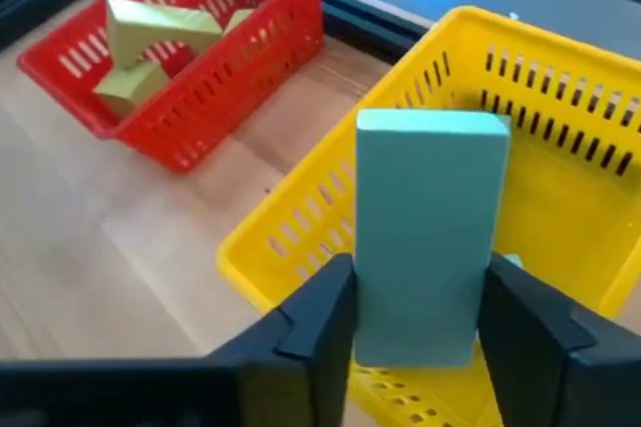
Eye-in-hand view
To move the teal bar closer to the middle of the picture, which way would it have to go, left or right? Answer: left
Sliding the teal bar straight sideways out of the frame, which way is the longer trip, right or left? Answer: left
